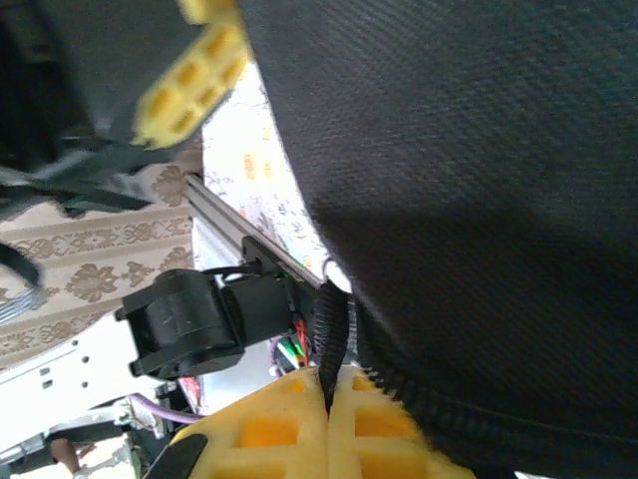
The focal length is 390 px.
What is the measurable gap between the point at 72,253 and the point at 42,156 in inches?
21.84

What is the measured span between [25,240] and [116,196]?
1.692ft

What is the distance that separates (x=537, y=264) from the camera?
6.2cm

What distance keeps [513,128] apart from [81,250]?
640 mm

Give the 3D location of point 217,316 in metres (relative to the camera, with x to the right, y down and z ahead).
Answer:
(-0.087, 0.065, 0.324)

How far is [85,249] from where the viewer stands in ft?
1.88

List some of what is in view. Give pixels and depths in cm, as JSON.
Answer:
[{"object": "black fabric", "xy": [469, 150], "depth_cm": 6.7}, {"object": "black arm joint", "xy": [189, 319], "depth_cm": 30.9}]

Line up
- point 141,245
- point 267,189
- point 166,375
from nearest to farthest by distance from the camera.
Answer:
point 166,375 < point 267,189 < point 141,245

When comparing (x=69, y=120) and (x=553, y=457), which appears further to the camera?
(x=69, y=120)

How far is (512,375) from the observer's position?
2.46 inches

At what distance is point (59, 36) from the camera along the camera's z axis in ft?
0.31

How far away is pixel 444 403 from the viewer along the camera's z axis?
6.4 centimetres

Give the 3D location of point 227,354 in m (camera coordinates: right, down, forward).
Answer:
(-0.077, 0.095, 0.319)

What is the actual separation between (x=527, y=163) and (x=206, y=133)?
19.90 inches

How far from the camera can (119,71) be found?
0.10 meters

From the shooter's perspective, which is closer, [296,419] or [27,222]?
[296,419]

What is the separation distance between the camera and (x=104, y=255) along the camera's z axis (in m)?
0.59

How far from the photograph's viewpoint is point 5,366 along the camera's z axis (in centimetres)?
57.1
